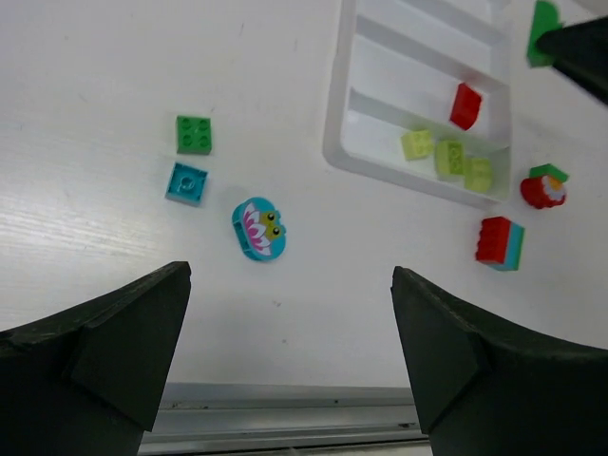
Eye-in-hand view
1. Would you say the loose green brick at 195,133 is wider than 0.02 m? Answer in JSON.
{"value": true}
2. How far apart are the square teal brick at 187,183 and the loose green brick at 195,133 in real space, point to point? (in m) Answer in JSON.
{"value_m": 0.049}
